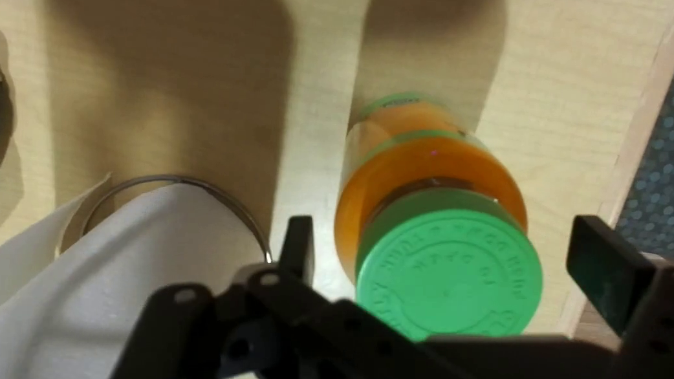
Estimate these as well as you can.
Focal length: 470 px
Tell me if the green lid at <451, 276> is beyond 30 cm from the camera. No
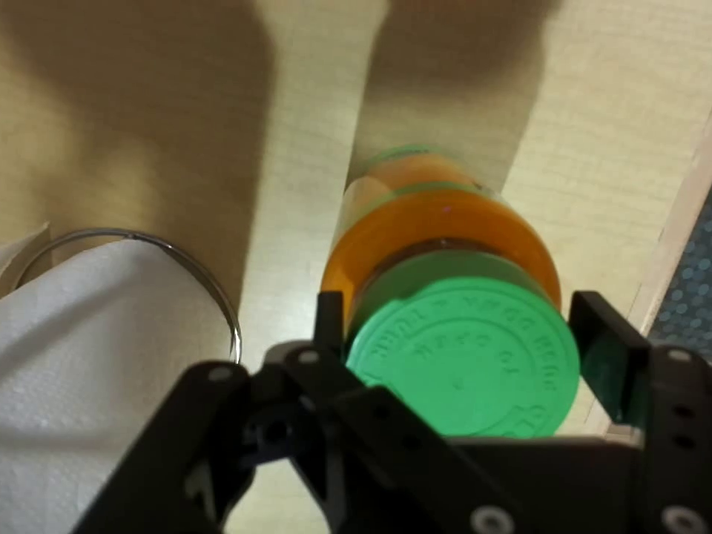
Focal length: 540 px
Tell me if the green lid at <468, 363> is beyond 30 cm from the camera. No
